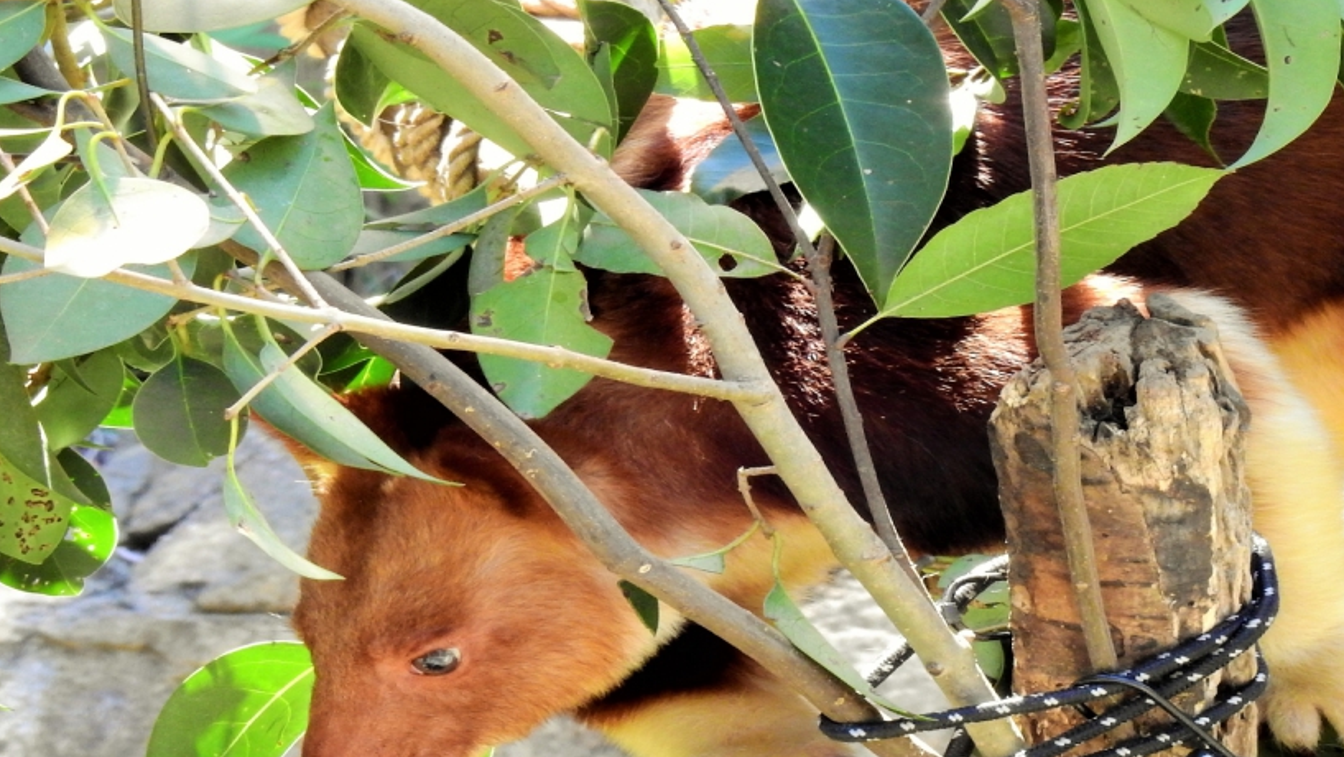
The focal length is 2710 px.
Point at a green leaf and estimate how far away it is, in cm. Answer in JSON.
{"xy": [1007, 239], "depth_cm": 84.9}
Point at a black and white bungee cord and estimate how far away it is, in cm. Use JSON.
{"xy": [1181, 729], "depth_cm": 89.8}
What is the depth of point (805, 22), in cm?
84.8
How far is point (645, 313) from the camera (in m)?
1.123
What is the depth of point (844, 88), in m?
0.840
